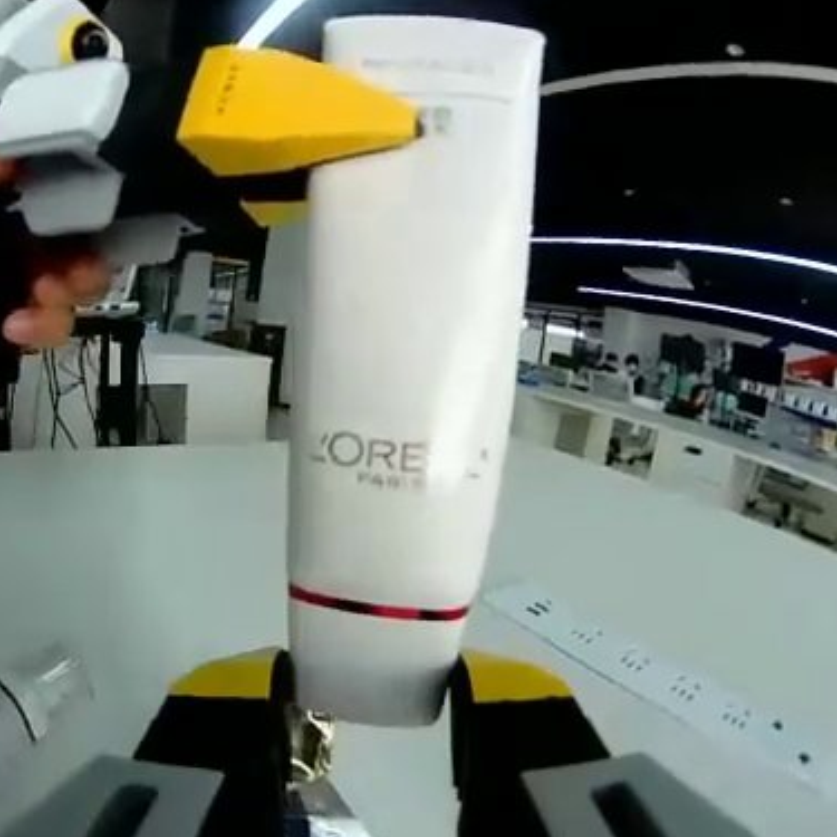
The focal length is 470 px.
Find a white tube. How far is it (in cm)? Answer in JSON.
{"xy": [420, 231], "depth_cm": 7.9}
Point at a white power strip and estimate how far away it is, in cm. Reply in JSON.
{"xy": [688, 695], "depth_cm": 21.3}
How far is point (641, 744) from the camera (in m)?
0.18
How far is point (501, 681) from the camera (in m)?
0.09
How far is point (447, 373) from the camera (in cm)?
8.3
